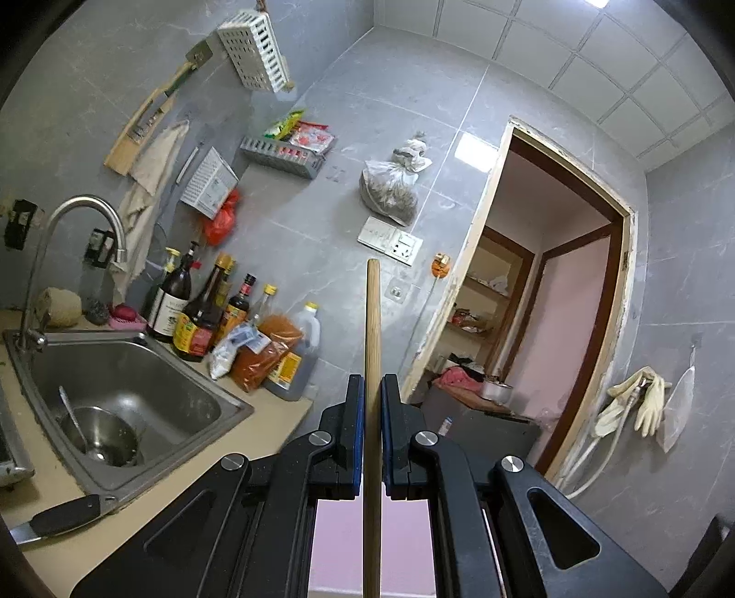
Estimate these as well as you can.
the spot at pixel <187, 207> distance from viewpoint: 61.8 cm
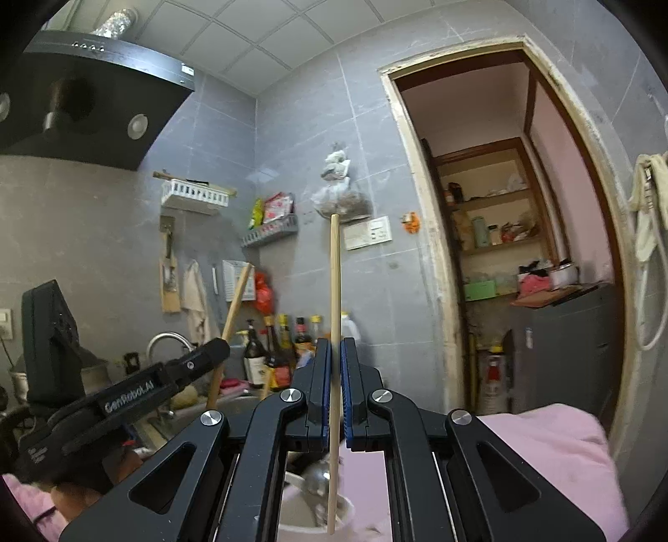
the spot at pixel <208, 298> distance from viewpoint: 90.1 cm
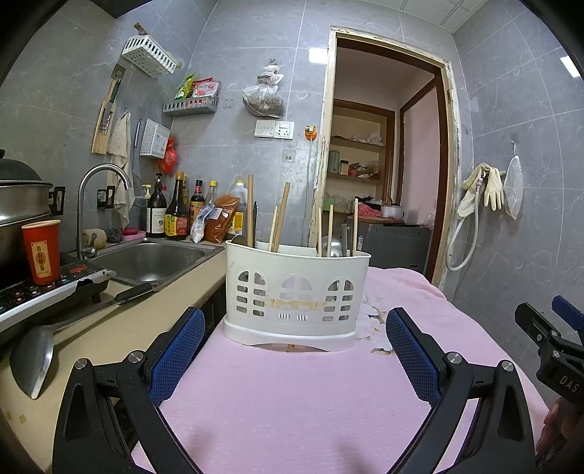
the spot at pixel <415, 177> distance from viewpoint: 164.9 cm
